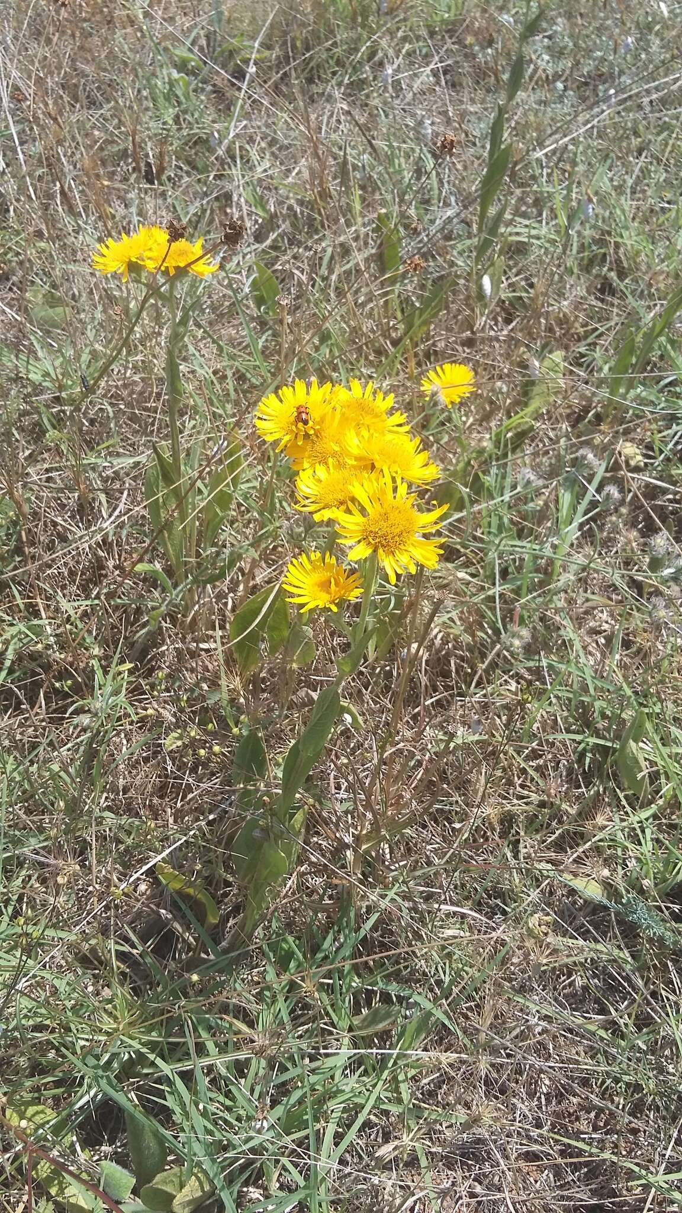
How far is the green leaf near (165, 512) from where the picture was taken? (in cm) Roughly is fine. 64
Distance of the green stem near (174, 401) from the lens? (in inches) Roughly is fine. 23
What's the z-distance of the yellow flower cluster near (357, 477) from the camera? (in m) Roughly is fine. 0.49
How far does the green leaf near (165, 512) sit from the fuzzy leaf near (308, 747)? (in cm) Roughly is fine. 22
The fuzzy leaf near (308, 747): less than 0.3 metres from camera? Nope.
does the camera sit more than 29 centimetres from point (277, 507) Yep.
